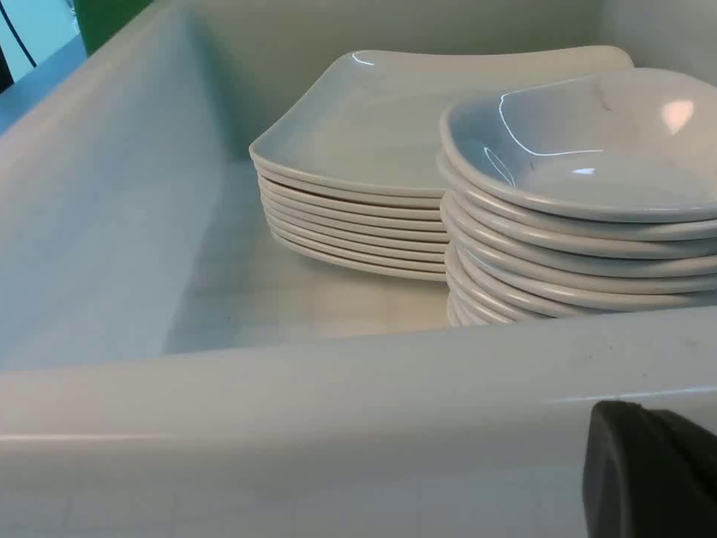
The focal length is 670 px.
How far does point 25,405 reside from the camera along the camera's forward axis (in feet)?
0.47

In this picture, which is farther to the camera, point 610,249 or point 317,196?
point 317,196

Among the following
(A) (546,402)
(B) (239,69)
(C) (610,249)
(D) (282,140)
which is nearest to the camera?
(A) (546,402)

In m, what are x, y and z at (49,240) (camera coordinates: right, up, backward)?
(-0.127, 0.012, -0.285)

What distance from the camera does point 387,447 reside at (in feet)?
0.44

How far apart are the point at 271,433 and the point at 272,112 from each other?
1.649 ft

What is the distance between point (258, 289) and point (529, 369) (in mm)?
302

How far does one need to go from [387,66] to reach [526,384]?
44.5 centimetres

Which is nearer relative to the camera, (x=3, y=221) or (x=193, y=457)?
(x=193, y=457)

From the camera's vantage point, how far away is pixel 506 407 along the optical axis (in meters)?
0.13

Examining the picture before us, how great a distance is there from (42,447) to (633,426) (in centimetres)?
11.1

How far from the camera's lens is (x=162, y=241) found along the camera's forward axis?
1.326ft

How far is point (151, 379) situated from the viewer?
0.15 meters

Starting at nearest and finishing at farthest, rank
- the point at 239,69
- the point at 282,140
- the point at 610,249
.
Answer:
the point at 610,249
the point at 282,140
the point at 239,69

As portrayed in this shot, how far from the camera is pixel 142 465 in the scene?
0.453ft

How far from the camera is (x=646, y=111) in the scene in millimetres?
271

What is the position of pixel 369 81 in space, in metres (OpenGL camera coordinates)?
(0.009, 0.146, -0.527)

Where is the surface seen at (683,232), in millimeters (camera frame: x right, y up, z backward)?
(93, 10, -191)

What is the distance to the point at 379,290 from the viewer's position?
16.14 inches

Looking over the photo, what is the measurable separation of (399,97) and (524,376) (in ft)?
1.33

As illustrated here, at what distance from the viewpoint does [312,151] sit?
0.43 meters

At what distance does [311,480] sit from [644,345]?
2.95 inches

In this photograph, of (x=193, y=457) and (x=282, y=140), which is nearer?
(x=193, y=457)
